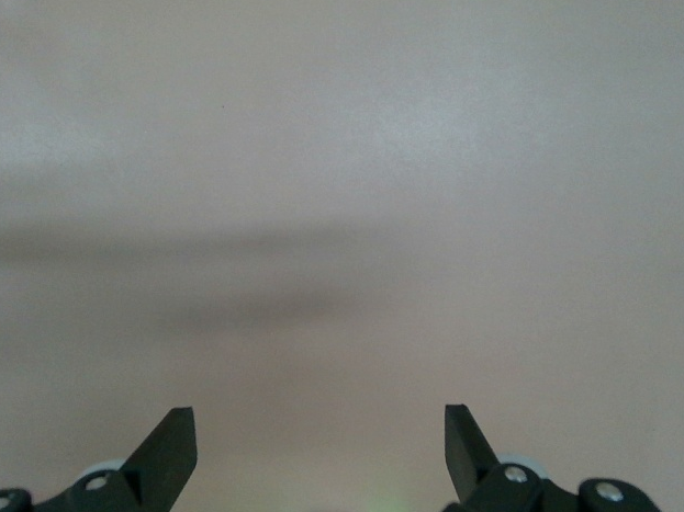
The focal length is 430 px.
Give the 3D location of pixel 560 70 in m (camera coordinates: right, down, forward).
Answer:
(0.287, -0.244, 0.549)

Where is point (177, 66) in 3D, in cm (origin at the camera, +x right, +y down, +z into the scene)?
(-22.0, -25.4, 56.7)

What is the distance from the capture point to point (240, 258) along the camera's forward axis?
2.022 ft

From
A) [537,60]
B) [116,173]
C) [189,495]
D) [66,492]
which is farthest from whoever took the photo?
[189,495]

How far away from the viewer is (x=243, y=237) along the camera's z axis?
610 millimetres

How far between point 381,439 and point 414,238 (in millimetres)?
322

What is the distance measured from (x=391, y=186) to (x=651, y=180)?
0.356 metres

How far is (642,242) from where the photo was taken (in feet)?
1.926

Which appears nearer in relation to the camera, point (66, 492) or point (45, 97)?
point (66, 492)

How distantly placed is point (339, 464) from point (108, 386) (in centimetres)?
38.5

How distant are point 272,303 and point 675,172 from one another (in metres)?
0.589

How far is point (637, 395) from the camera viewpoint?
63.1 cm

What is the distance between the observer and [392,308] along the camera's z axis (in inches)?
24.51

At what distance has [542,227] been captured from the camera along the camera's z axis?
0.590m

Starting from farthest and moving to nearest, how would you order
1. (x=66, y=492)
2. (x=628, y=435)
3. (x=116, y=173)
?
1. (x=628, y=435)
2. (x=116, y=173)
3. (x=66, y=492)

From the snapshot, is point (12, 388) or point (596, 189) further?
point (12, 388)

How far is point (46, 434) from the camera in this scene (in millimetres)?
684

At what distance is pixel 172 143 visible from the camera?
587mm

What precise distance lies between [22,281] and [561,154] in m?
0.797

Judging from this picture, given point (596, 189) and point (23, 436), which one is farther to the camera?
point (23, 436)

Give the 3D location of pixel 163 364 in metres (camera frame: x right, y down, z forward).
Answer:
(-0.275, 0.167, 0.654)

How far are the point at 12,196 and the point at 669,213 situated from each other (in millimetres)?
927

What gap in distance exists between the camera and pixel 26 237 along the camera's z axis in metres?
0.621
